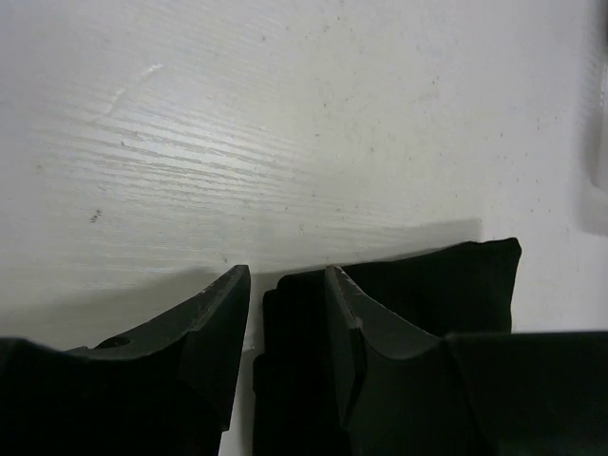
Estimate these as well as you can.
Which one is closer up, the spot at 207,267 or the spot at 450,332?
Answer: spot at 207,267
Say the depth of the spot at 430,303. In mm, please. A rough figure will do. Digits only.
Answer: 226
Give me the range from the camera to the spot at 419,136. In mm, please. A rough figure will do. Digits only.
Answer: 242
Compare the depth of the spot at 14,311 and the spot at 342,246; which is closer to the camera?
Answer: spot at 14,311
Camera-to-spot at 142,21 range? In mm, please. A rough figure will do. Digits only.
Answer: 137
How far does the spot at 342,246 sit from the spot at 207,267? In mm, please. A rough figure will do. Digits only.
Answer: 80
